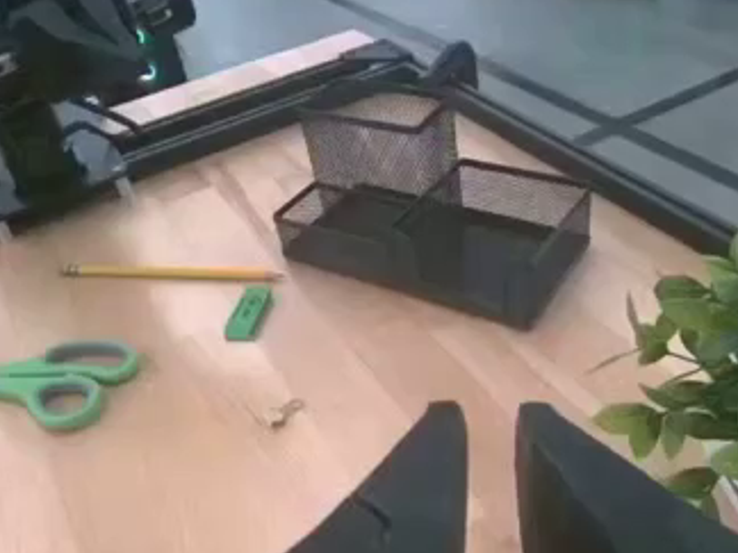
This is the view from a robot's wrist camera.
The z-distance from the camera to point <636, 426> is 11.8 in.
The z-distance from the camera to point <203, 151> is 29.2 in.
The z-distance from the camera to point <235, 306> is 21.4 in.
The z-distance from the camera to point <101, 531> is 15.8 in.
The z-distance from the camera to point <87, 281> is 23.6 in.
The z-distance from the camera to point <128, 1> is 20.5 in.
